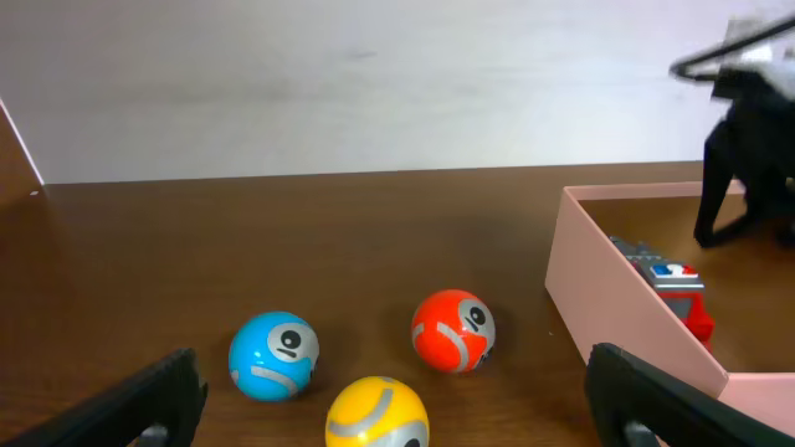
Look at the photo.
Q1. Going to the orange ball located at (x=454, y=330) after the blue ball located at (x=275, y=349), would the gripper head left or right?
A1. Right

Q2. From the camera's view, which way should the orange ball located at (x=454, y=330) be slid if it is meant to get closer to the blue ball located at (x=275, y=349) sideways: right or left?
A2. Left

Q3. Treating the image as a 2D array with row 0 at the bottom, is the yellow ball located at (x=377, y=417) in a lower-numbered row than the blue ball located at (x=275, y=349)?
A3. Yes

